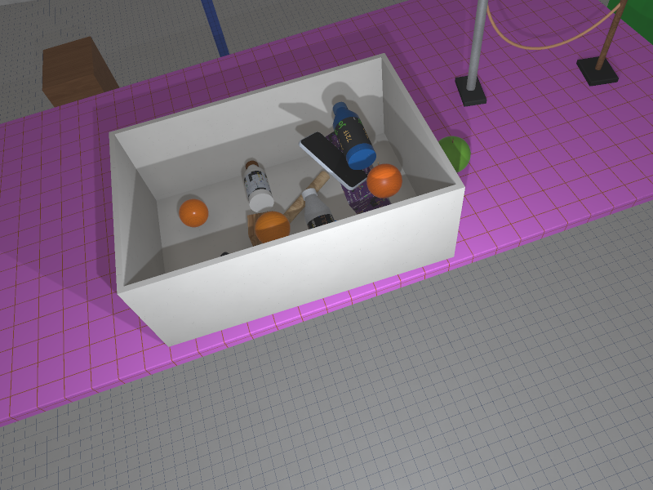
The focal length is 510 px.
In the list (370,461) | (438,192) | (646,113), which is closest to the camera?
(438,192)

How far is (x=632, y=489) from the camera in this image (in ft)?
4.773

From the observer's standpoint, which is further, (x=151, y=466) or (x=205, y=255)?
(x=151, y=466)

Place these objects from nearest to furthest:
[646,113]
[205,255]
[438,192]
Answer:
[438,192], [205,255], [646,113]

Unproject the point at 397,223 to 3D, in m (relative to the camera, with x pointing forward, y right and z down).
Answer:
(0.883, 0.124, -0.038)

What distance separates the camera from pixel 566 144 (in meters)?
1.164

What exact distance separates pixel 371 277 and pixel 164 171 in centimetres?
53.4

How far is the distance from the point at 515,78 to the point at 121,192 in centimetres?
99.7

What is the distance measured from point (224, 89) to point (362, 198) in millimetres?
663

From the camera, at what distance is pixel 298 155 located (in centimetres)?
123.0

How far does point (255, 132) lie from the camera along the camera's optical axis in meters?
1.137

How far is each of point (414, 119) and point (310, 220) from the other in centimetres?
28.0

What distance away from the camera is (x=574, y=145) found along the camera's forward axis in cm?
115.8

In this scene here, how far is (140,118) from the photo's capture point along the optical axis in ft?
4.586

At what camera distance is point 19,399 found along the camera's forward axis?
0.976 metres

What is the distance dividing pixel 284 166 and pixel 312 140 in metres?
0.249

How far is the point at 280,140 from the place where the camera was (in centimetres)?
117.5

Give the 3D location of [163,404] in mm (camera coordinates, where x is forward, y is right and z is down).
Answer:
(1765, -568, 556)

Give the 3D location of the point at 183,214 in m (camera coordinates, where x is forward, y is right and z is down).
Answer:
(1.110, -0.314, -0.067)

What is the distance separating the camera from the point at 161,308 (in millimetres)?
886

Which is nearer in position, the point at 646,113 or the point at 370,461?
the point at 646,113

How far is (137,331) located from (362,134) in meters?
0.597
